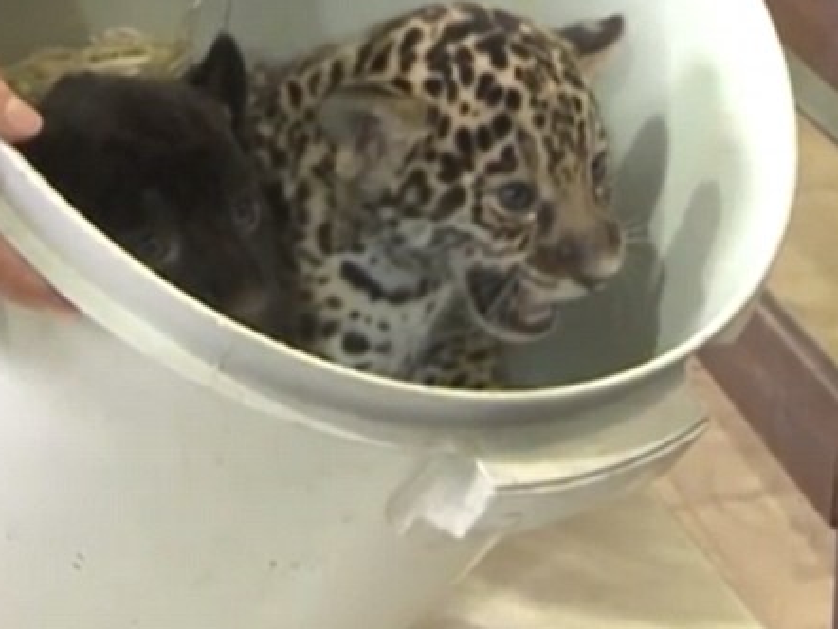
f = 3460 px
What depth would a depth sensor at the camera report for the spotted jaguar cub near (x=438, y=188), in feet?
Maybe 5 ft.
